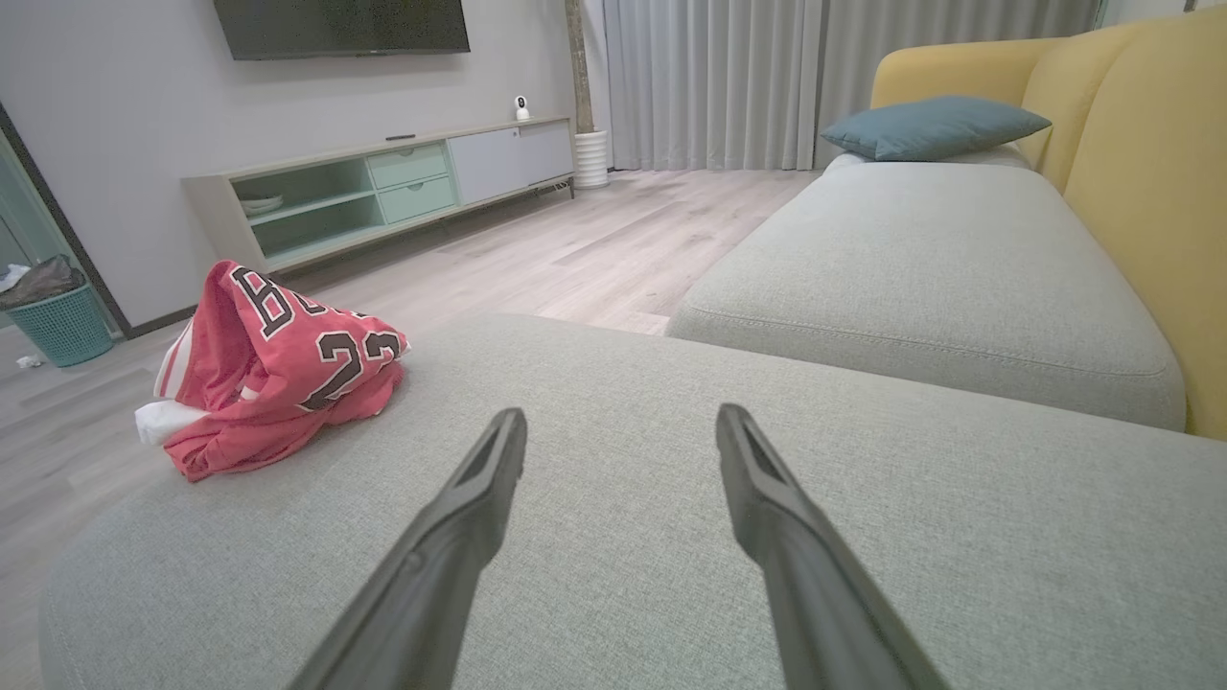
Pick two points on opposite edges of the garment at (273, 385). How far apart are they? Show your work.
Actual size ≈ 15.2 cm
Opposite edges: (228, 473), (317, 302)
Apparent size = sqrt((317 - 228)^2 + (473 - 302)^2) = 193 px
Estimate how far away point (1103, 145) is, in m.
0.893
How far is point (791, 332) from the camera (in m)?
0.574
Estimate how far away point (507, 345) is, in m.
0.510
